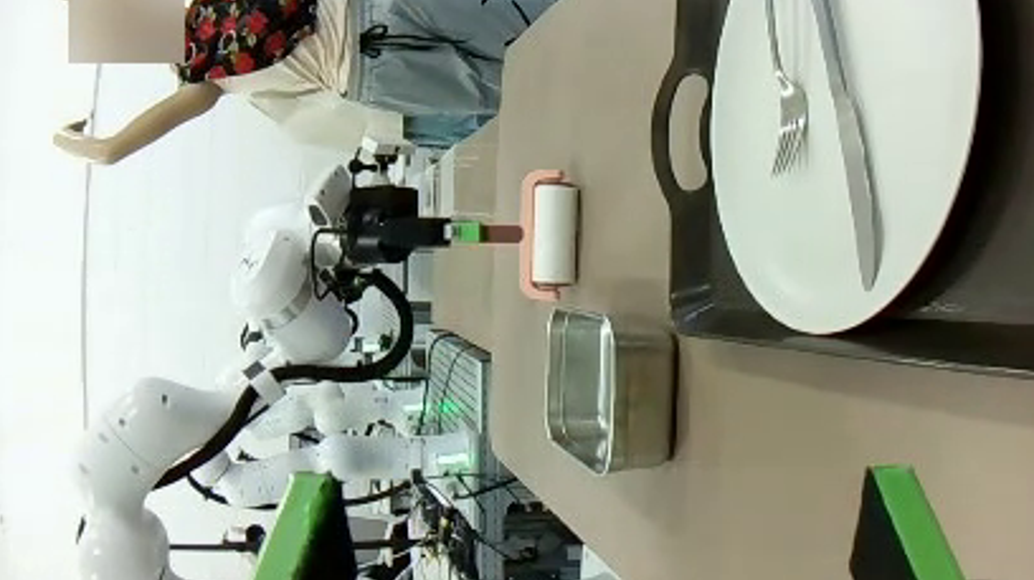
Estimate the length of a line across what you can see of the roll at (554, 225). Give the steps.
Actual span ≈ 10.4 cm
Edges: (552, 285), (556, 184)
Span in the image = √((556 - 552)² + (285 - 184)²) = 101 px
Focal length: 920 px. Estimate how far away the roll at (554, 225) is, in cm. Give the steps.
Depth = focal length × actual span / span in the image = 920 × 10.4 / 101 = 94.7 cm
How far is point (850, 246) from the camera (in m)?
0.46
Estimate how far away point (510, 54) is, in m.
1.29
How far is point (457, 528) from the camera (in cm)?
232.5
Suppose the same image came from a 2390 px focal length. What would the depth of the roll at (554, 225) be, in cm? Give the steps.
Depth = focal length × actual span / span in the image = 2390 × 10.4 / 101 = 246.1 cm
